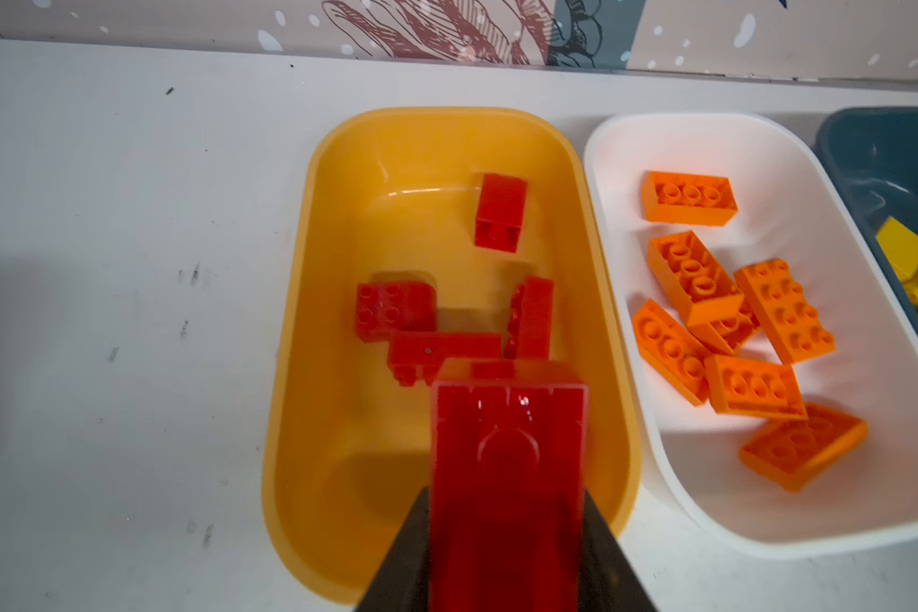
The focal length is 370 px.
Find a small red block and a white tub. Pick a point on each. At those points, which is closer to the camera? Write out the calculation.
Small red block: pixel (501, 201), depth ≈ 25.3 cm
White tub: pixel (891, 495), depth ≈ 18.7 cm
Depths: 18.7 < 25.3
Closer: white tub
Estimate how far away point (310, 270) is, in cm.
19.6
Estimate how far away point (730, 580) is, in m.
0.21
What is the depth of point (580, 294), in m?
0.22
